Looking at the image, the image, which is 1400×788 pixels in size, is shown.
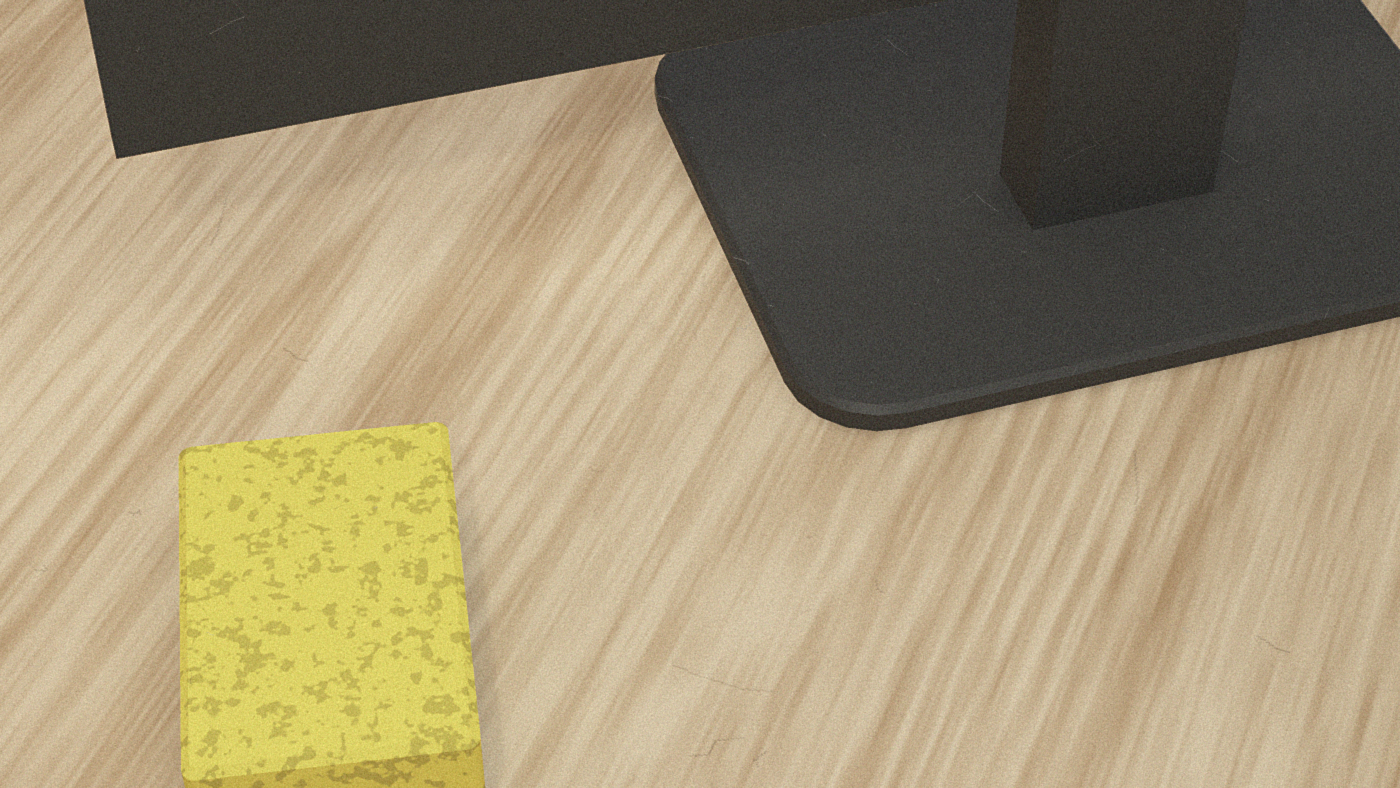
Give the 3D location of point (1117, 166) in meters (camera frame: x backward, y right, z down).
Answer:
(-0.742, 0.115, -0.063)

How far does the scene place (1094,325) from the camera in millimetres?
723

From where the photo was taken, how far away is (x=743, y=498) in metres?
0.692

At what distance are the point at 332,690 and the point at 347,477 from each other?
6.5 cm

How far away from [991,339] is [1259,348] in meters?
0.074

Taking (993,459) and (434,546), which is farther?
(993,459)

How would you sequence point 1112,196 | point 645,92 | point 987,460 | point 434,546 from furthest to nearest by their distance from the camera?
1. point 645,92
2. point 1112,196
3. point 987,460
4. point 434,546

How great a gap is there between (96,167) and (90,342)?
0.074 metres

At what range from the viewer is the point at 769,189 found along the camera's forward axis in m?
0.762

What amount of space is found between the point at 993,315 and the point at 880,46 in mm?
119

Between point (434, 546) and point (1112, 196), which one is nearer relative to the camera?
point (434, 546)

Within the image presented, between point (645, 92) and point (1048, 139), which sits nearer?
point (1048, 139)

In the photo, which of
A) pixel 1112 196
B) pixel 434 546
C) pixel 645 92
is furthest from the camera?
pixel 645 92

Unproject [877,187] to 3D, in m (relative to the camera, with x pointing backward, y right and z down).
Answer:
(-0.762, 0.050, -0.059)

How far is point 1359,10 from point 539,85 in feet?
0.824

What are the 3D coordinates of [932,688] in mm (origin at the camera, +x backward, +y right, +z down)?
(-649, 56, 71)

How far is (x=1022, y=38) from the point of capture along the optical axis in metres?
0.725

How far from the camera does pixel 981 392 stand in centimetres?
70.7

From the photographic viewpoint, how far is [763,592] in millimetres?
670

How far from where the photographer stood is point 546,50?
0.688 m

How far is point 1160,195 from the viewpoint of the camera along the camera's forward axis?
75.5cm

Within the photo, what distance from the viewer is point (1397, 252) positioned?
743 mm

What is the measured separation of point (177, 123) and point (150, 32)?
2.9cm
